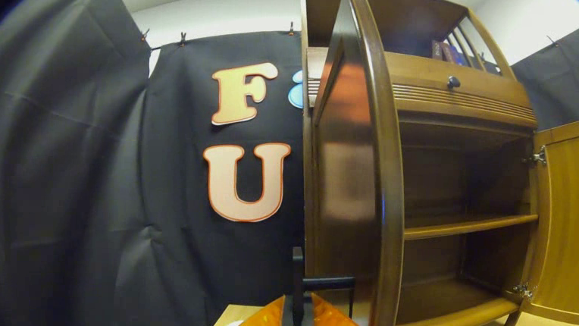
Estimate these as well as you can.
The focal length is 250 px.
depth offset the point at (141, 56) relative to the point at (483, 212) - 38 centimeters
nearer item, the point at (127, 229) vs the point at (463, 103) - the point at (463, 103)
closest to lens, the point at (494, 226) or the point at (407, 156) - the point at (494, 226)
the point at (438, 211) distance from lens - 70 centimeters
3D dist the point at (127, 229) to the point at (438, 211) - 112 centimeters
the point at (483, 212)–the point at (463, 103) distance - 46 centimeters
